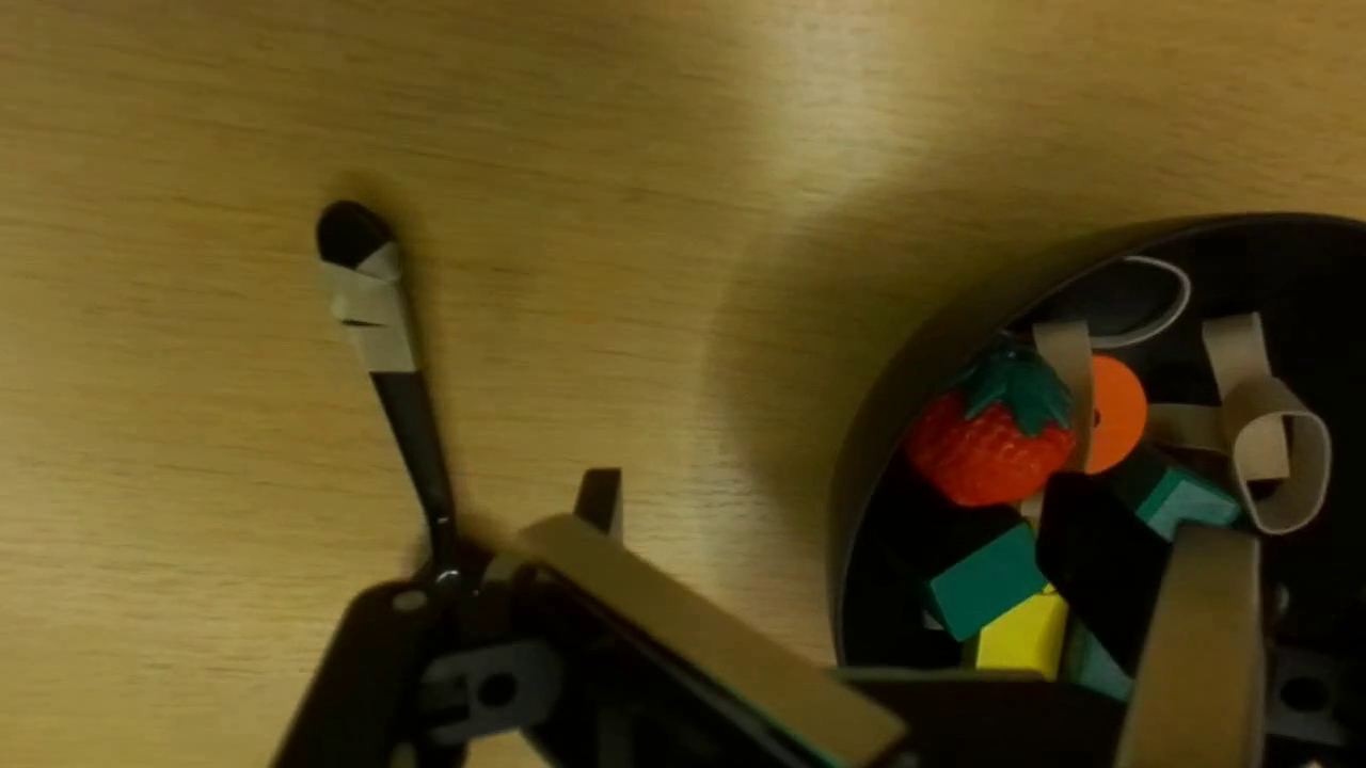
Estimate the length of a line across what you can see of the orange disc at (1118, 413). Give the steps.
Actual size: about 3.1 cm
Opposite edges: (1116, 464), (1121, 362)
Size in the image = sqrt((1121 - 1116)^2 + (464 - 362)^2) = 102 px
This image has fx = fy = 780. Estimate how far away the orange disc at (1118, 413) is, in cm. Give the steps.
Depth = focal length * actual size / size in the image = 780 * 3.1 / 102 = 23.7 cm
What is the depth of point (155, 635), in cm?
23.6
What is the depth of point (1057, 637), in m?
0.250
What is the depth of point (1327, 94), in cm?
21.8
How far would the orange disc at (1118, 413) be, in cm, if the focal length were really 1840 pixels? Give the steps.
Depth = focal length * actual size / size in the image = 1840 * 3.1 / 102 = 55.9 cm
